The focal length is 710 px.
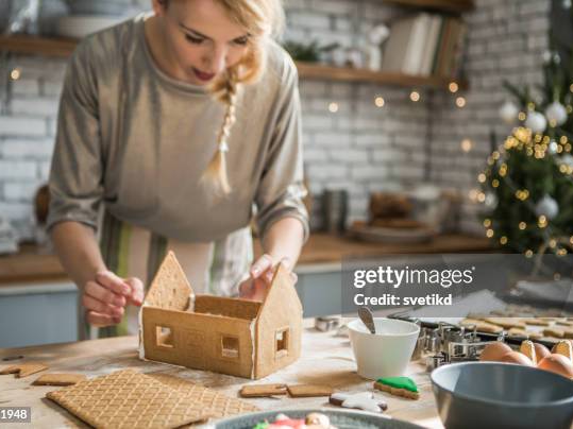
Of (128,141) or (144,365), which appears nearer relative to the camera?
(144,365)

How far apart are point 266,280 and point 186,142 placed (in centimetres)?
54

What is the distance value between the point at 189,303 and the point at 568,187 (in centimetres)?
202

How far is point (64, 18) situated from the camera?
9.49 ft

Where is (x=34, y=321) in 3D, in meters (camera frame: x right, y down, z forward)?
(-0.90, 0.38, 2.51)

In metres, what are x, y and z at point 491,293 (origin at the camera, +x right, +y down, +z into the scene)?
(0.38, 0.15, 1.33)

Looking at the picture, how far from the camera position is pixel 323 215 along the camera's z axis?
12.5 feet

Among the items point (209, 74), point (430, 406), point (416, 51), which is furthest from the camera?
point (416, 51)

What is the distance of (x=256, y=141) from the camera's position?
1829mm

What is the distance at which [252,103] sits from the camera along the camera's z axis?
180cm

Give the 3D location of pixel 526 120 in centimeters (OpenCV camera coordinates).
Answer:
(99, -39, 292)

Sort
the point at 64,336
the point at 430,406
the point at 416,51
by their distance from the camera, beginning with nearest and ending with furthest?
the point at 430,406
the point at 64,336
the point at 416,51

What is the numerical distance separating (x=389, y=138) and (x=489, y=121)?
22.2 inches

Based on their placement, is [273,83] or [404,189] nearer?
[273,83]

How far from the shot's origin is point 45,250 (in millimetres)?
2809

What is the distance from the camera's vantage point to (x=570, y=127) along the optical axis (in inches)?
118

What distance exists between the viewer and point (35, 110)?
308 centimetres

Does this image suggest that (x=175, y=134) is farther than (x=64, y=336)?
No

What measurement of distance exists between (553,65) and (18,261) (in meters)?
2.36

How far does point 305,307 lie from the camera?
300 cm

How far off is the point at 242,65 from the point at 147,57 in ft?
0.80

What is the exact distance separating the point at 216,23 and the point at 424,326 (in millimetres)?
734

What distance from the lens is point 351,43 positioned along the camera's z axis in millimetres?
3824
